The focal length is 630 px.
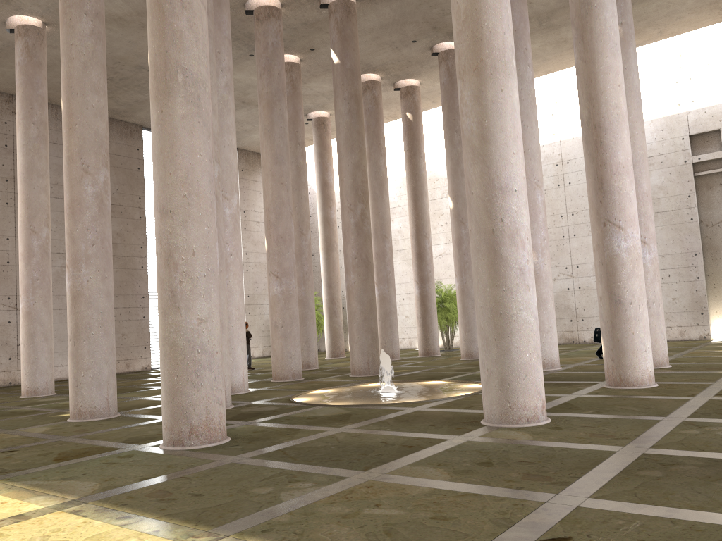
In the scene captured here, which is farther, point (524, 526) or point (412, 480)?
point (412, 480)

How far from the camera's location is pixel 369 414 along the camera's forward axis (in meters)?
9.57

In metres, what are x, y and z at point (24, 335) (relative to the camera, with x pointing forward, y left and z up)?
(16.74, 9.01, -1.75)

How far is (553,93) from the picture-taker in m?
25.6

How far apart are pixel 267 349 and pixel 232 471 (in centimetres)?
2548

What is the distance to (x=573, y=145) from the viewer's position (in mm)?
25072

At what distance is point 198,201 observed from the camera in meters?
8.04

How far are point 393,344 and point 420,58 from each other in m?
10.2

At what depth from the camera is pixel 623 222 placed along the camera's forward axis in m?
10.8

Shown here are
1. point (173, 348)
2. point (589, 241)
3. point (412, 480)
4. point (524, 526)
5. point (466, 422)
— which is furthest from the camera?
point (589, 241)

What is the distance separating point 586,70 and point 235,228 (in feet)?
26.4

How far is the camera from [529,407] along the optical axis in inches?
306

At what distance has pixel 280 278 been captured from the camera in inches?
655

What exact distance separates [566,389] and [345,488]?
675 cm

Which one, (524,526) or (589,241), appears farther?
(589,241)

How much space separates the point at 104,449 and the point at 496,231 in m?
5.74

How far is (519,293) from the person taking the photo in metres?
7.89

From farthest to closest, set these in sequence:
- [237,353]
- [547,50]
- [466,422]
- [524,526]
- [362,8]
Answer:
[547,50], [362,8], [237,353], [466,422], [524,526]

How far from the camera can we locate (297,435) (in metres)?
8.12

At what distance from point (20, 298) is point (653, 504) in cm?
1683

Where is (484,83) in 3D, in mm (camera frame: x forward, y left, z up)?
(8126, -1608, 2433)

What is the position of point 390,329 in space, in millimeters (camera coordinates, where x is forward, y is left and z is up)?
(22345, -1071, -2104)

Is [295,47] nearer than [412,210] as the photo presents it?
Yes
